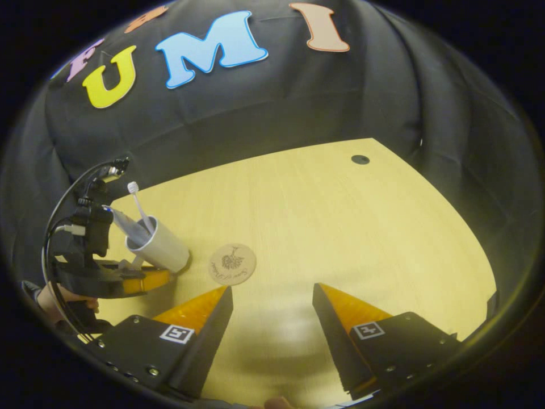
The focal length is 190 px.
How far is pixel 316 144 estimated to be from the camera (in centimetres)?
63.1

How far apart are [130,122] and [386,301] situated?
95.3 centimetres

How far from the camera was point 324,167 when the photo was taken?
0.486m

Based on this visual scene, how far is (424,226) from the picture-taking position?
274 millimetres

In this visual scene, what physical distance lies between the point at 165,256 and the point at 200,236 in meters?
0.126

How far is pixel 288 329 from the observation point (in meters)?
0.203

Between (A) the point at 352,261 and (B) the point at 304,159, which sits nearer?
(A) the point at 352,261

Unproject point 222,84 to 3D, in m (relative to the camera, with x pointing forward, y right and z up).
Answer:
(0.460, -0.161, 0.450)

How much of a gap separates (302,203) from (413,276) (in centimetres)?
28.4

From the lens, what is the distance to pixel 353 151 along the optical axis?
1.736 ft

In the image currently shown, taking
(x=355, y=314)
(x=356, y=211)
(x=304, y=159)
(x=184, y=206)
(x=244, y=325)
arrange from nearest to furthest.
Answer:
(x=355, y=314) → (x=244, y=325) → (x=356, y=211) → (x=184, y=206) → (x=304, y=159)

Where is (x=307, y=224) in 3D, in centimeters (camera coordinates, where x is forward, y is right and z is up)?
(34.9, 6.8, -4.4)

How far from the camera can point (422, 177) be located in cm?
37.5

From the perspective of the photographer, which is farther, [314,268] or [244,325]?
[314,268]

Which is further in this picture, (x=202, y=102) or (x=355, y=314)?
(x=202, y=102)

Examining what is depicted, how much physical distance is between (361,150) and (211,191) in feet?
1.620

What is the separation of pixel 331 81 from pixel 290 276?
0.663 metres

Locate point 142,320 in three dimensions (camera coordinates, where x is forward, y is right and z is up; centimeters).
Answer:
(6.4, -7.7, -7.6)

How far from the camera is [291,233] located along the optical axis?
34.0 cm

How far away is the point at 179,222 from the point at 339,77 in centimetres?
72.3

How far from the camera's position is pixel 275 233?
349 millimetres

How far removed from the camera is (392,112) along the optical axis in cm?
47.8

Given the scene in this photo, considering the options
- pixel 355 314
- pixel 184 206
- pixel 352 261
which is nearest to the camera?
pixel 355 314
